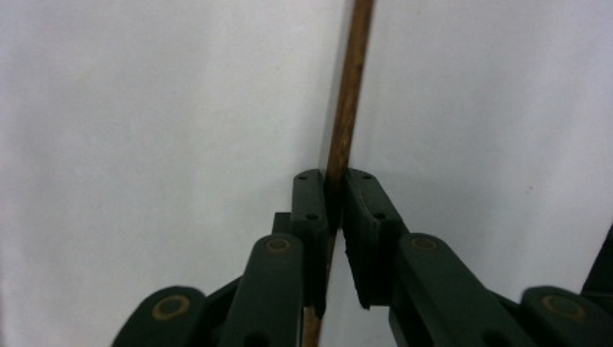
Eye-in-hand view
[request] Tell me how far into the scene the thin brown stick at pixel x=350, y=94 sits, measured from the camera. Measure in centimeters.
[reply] 9.9cm.
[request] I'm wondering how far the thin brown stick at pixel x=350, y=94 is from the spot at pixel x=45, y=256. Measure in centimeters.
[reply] It's about 12.2cm.
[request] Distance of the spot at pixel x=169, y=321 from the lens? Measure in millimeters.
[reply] It's 51mm away.
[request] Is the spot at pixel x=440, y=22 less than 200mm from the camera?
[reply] yes
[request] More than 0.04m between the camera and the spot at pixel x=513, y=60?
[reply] yes
